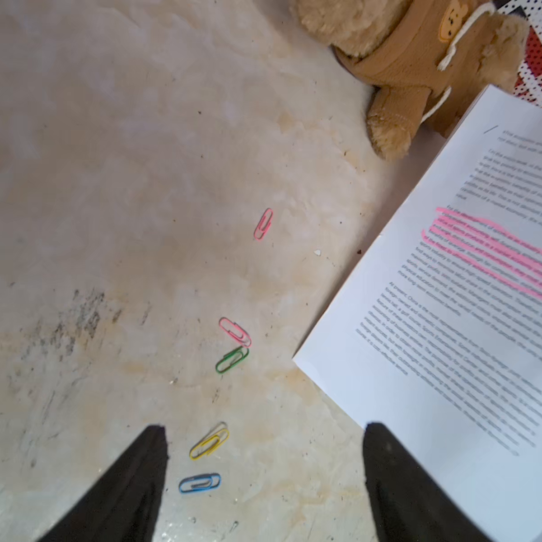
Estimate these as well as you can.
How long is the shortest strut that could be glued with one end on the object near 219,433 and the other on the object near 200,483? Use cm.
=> 1.0
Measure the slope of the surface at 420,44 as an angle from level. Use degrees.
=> 47
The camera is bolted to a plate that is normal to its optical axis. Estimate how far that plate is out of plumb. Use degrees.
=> 59
